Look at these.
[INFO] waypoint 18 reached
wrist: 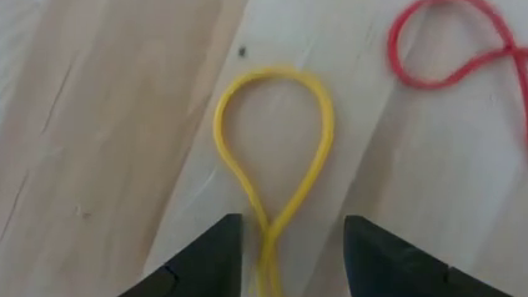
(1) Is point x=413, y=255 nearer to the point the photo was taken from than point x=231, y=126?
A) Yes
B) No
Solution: A
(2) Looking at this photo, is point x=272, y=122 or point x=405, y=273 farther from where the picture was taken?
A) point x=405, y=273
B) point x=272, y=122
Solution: B
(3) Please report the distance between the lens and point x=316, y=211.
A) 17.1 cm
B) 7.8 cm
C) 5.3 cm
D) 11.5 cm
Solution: D
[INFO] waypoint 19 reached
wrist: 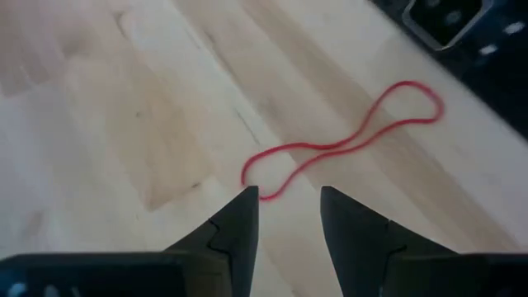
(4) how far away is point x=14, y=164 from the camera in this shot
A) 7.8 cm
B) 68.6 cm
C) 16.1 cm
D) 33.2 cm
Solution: C
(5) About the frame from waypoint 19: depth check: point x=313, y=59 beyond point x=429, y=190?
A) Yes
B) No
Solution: A
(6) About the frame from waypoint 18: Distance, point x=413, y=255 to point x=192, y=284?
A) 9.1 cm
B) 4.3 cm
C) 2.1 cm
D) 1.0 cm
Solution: B
